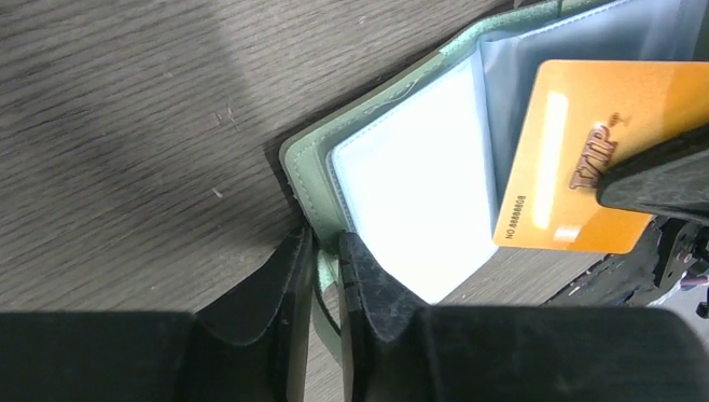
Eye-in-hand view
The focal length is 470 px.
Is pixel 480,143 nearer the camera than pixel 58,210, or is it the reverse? pixel 58,210
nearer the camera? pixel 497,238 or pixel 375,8 pixel 375,8
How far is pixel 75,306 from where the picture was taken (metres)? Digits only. 0.119
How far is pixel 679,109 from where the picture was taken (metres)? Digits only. 0.146
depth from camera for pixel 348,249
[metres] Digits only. 0.123
